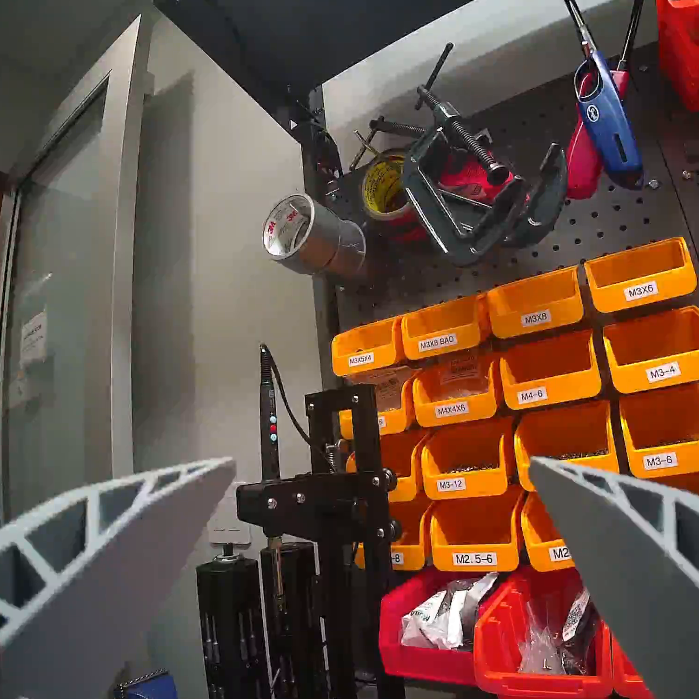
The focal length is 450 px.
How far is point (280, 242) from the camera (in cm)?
54.7
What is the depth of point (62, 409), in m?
1.070
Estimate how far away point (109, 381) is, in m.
0.902
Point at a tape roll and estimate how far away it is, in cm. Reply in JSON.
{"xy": [304, 236], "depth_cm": 51.3}
